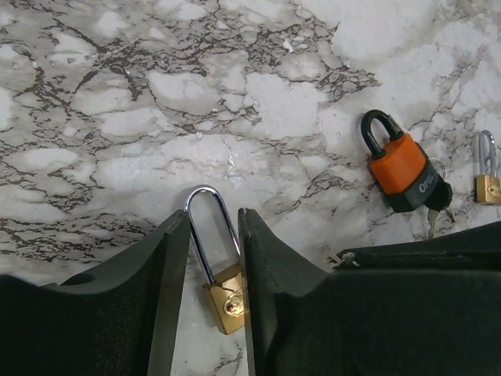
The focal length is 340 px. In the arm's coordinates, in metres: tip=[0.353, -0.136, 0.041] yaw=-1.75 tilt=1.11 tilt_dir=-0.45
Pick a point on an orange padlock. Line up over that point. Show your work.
Orange padlock: at (400, 166)
Where the gripper would land: (190, 218)
Offset right in the picture ≈ 0.147 m
Offset up in the picture ≈ 0.037 m
Picture right, in the arm's axes = (cos(yaw), sin(yaw)) = (cos(-1.75), sin(-1.75)) = (-0.178, -0.984)
Picture up, in the arm's axes = (-sin(yaw), cos(yaw)) = (0.984, -0.178)
Move = offset right · picture right + offset up · picture up = 0.147 · (-0.178, -0.984) + 0.037 · (0.984, -0.178) = (0.010, -0.151) m
New position = tip + move = (0.353, -0.136) + (0.010, -0.151) = (0.363, -0.287) m
Distance to move = √(0.010² + (-0.151)²) = 0.151 m
Lined up before moving (within 0.02 m)? 0.151 ≥ 0.02, so no
